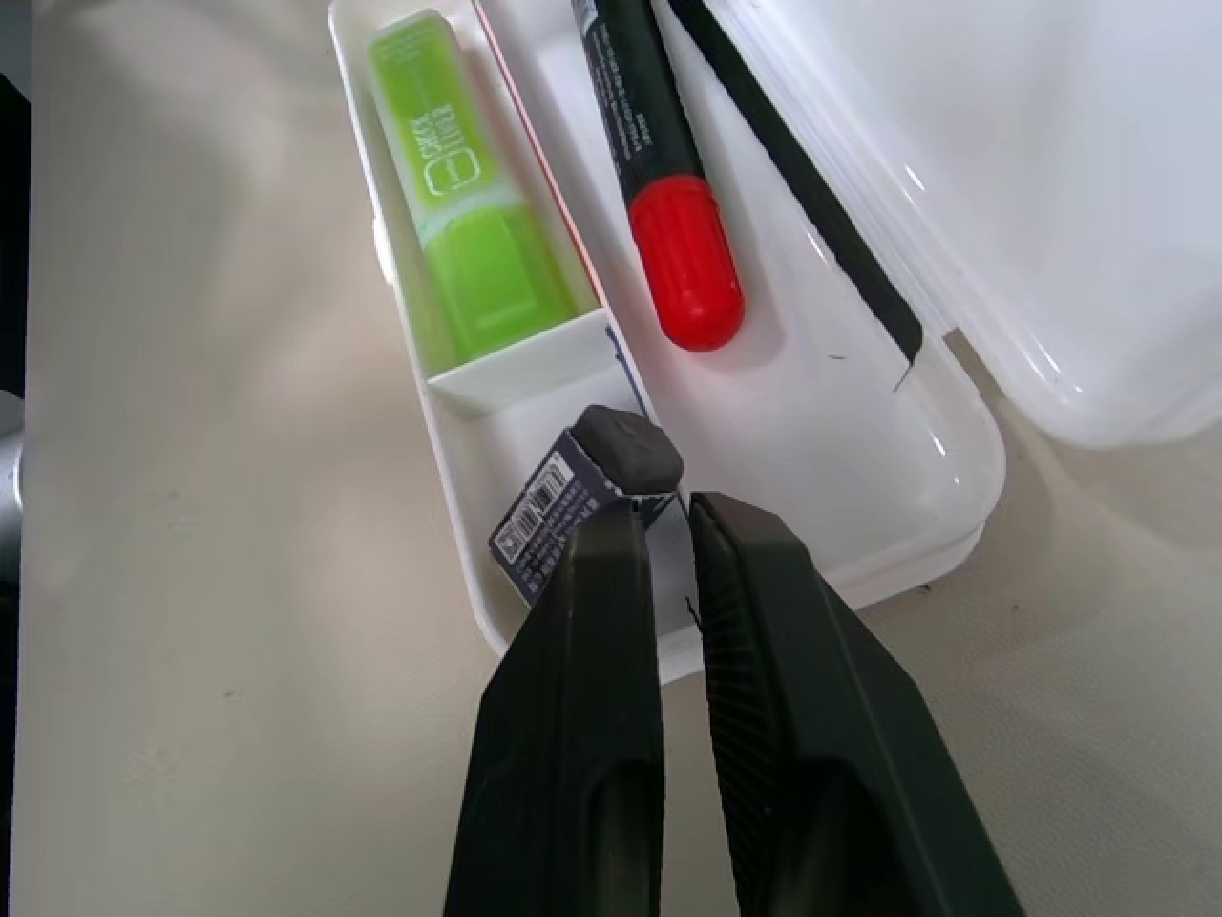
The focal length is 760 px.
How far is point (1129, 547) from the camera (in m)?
0.110
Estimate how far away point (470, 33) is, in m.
0.182
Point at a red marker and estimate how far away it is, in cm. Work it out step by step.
Pixel: (669, 195)
Opposite edges: (619, 181), (698, 159)
Span in the image = √((698 − 619)² + (181 − 159)²) = 82 px
Real span ≈ 1.5 cm
Depth = focal length × real span ÷ span in the image = 760 × 1.5 ÷ 82 = 13.9 cm
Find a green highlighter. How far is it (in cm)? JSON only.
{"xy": [499, 281], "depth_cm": 13.5}
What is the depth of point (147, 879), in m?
0.123
